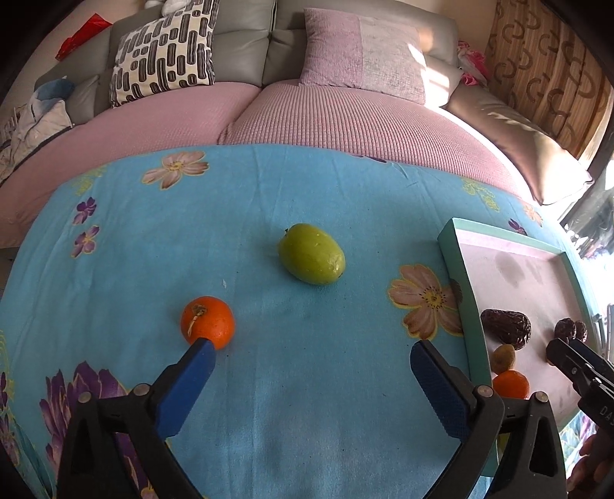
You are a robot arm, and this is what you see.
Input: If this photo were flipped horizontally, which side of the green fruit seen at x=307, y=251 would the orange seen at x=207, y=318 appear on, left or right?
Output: right
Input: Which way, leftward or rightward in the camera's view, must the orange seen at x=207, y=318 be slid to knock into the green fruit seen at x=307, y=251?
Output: rightward
